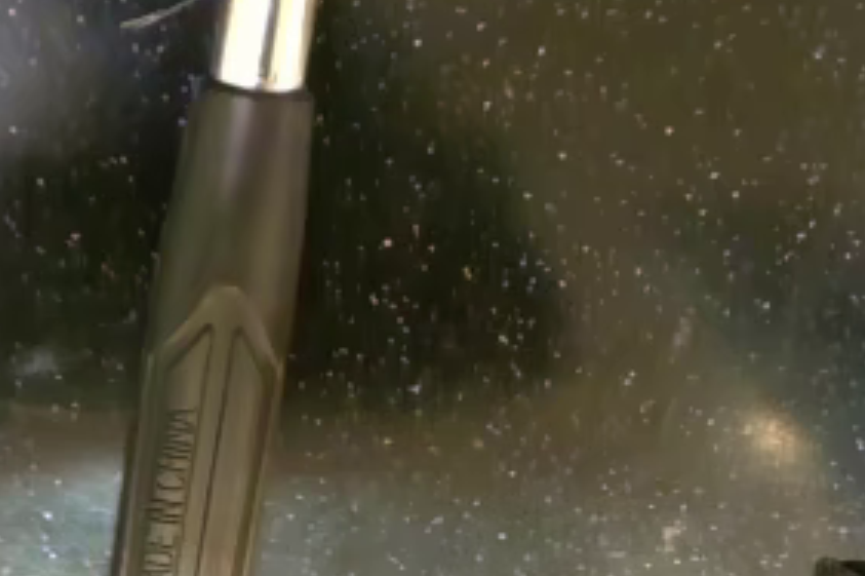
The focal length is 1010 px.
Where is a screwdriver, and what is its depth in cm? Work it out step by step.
Pixel: (229, 241)
Endpoints: (170, 215), (304, 236)
Apparent size = sqrt((304 - 170)^2 + (236 - 215)^2) = 136 px
Physical size ≈ 1.4 cm
Distance from the camera = focal length * physical size / apparent size = 1010 * 1.4 / 136 = 10.4 cm
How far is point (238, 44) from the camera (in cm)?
10.4
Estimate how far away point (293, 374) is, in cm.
12.2
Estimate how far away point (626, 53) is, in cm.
11.7
